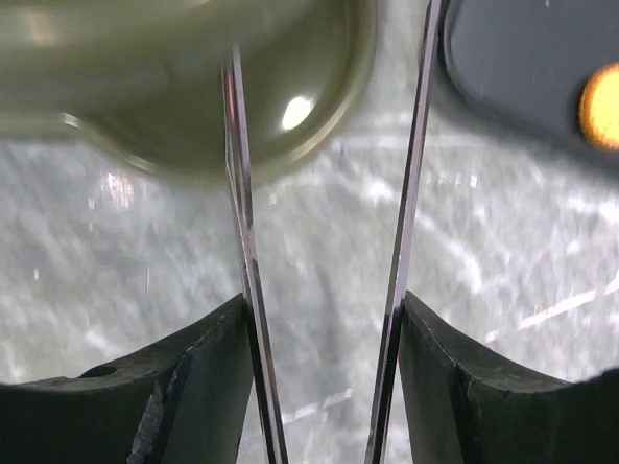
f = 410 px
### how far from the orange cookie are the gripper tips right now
~228 millimeters

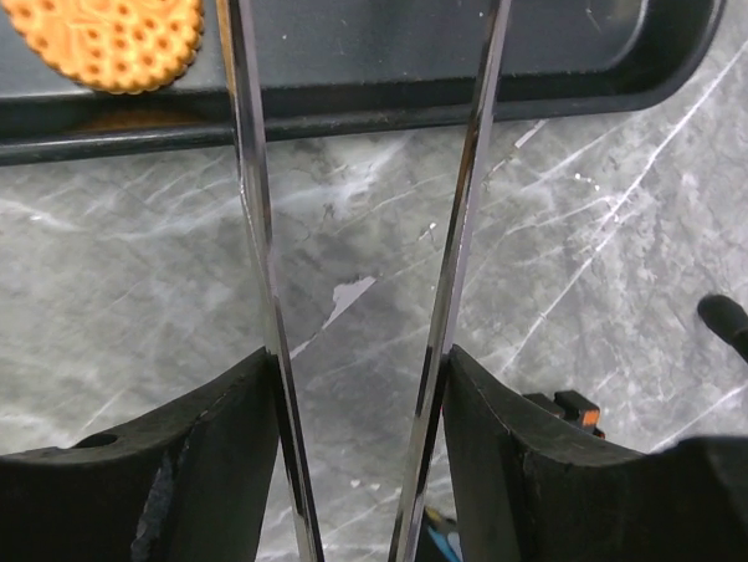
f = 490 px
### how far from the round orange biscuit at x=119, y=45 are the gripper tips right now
~109 millimeters

